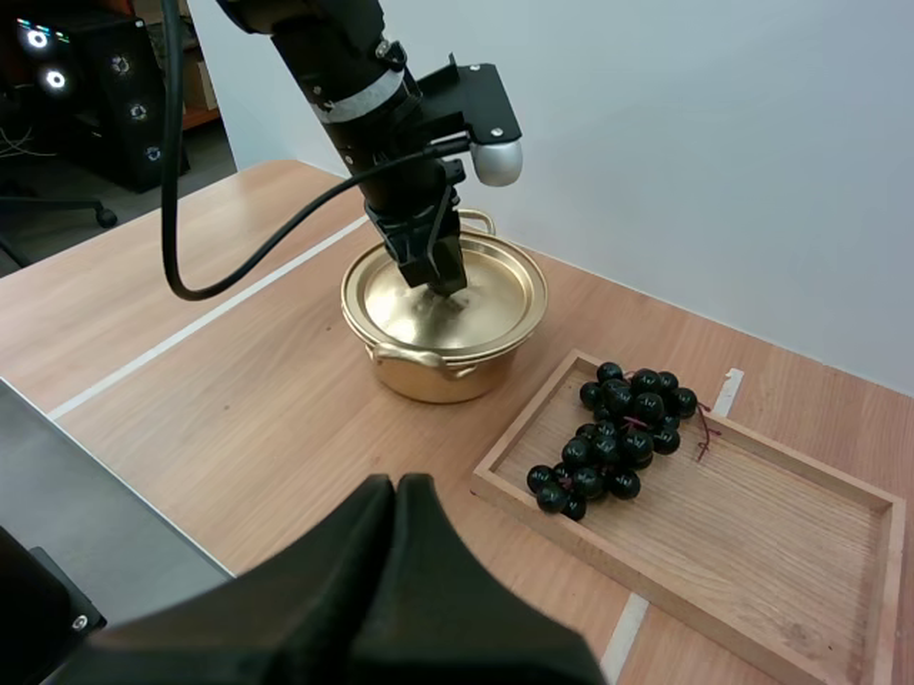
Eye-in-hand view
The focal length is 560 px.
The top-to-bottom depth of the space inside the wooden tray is 16 mm.
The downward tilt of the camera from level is 43 degrees.
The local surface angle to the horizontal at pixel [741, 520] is 1 degree.
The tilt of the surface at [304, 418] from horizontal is 0 degrees.
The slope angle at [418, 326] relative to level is 10 degrees.
